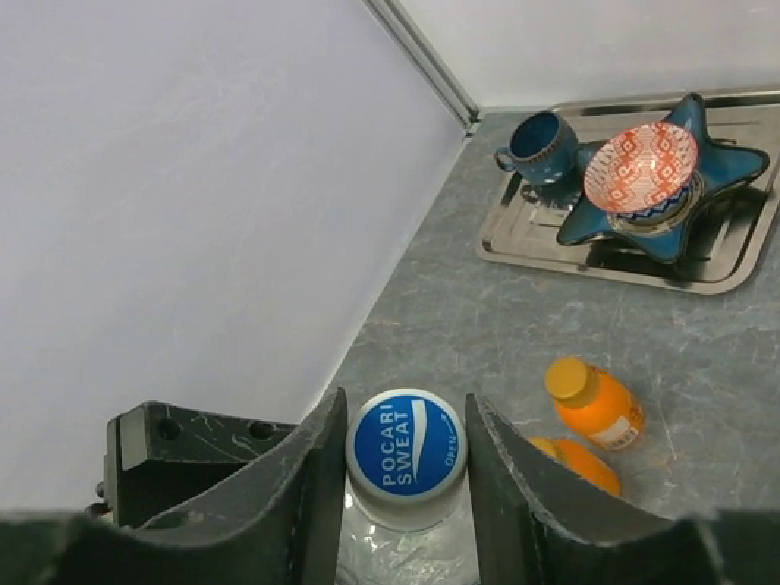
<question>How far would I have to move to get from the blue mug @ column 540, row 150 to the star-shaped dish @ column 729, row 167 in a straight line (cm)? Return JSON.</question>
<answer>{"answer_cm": 24.9}</answer>
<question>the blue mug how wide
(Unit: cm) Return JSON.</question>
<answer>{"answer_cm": 9.1}</answer>
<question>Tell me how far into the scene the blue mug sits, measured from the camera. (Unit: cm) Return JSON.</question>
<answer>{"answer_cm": 76.1}</answer>
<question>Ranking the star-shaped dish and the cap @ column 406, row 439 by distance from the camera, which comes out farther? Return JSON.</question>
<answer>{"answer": "star-shaped dish"}</answer>
